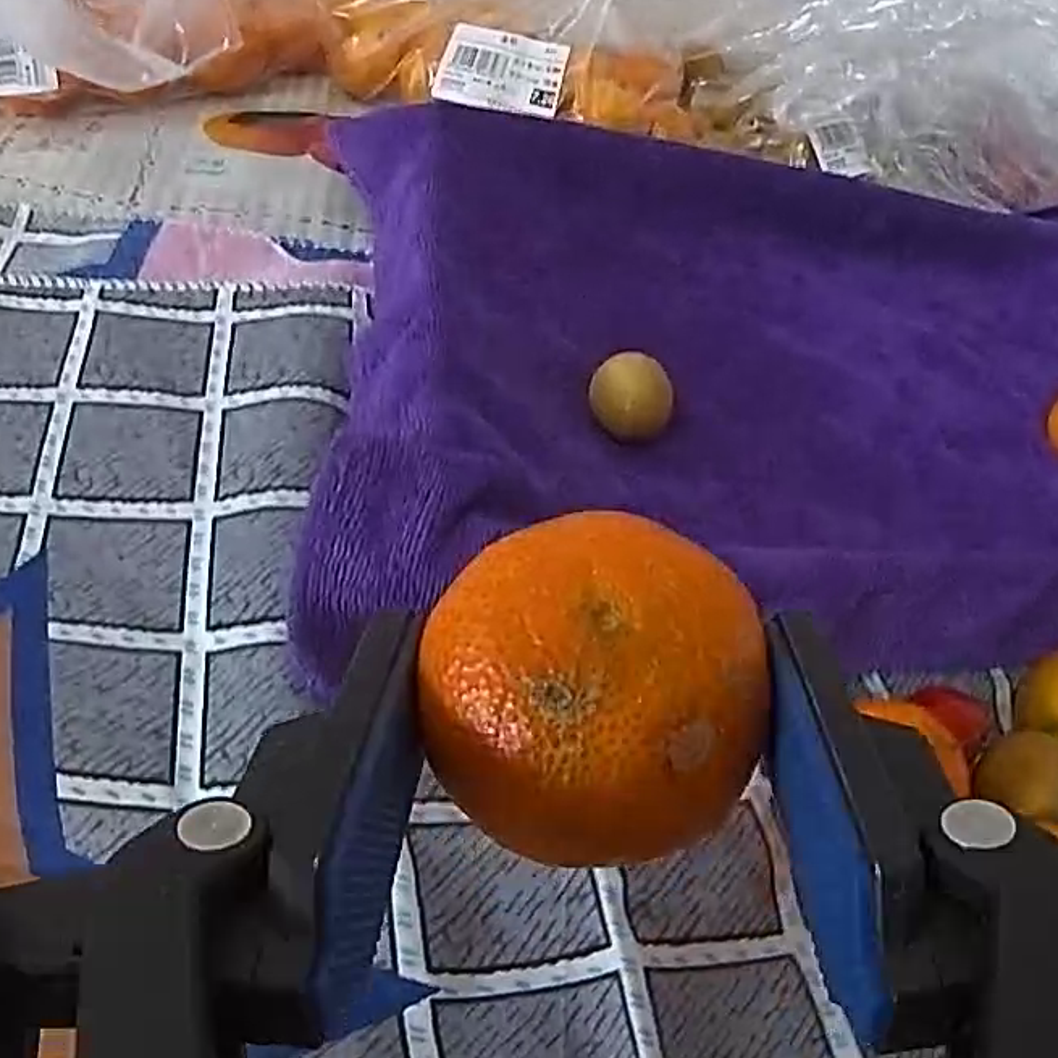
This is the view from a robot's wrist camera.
Can I get the width of the large orange near (x=595, y=672)?
a) 21mm b) 37mm
b
Estimate the camera's range to the purple towel near (x=864, y=351).
a) 359mm b) 544mm
a
camera to the large orange near (x=595, y=672) distance pls
a) 374mm b) 746mm c) 94mm d) 187mm
c
